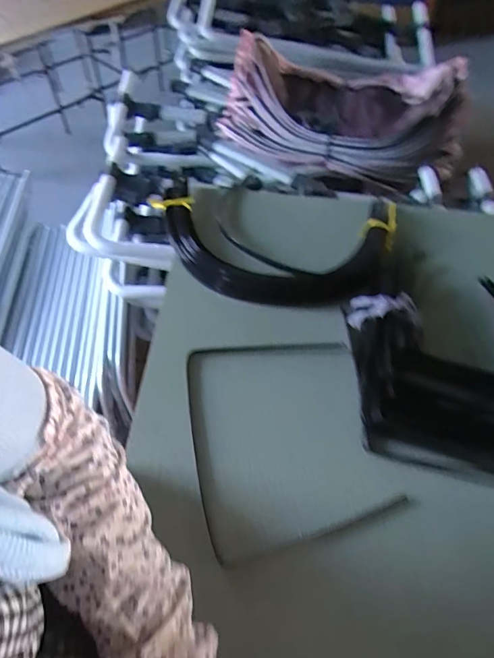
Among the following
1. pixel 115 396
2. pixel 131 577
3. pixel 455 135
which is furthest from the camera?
pixel 455 135

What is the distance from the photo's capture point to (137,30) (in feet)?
6.85

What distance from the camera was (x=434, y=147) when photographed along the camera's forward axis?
1.07m

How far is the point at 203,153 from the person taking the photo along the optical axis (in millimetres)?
1170

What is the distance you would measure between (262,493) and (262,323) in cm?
27.9

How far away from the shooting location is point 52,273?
129.6 centimetres

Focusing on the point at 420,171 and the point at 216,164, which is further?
the point at 216,164

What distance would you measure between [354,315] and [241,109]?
779mm

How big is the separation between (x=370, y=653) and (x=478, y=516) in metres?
0.22

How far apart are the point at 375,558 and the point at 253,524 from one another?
0.16 m

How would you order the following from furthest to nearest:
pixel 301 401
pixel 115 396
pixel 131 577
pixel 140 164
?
pixel 140 164, pixel 115 396, pixel 301 401, pixel 131 577

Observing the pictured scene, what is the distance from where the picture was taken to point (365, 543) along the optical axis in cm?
52.7

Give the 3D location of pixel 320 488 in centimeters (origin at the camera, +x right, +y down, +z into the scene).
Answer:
(10.3, 22.2, 56.0)

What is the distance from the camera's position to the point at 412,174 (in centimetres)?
110.7

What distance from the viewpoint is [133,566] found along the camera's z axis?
0.30m

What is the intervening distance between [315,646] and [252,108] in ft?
3.86

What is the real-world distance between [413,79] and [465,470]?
1.04m

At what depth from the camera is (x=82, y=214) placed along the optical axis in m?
1.04

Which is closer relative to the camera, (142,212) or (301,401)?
(301,401)

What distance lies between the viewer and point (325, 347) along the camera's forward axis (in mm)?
683

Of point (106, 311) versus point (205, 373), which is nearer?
point (205, 373)

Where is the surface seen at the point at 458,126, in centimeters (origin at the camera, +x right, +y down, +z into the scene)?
(57.3, -54.9, 109.0)

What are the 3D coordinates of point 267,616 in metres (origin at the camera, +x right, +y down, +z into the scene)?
(0.025, 0.345, 0.483)
